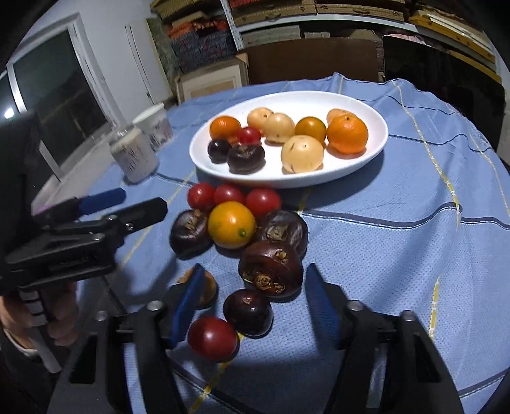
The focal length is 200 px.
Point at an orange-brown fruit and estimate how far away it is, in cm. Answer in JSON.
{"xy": [209, 287], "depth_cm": 12.9}
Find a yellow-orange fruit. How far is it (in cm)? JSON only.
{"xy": [232, 224], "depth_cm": 13.8}
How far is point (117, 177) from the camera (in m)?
0.333
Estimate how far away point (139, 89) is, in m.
1.025
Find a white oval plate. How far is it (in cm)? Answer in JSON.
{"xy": [286, 184], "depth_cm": 15.8}
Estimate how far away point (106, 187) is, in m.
0.328
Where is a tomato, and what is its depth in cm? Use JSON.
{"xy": [212, 337], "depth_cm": 9.6}
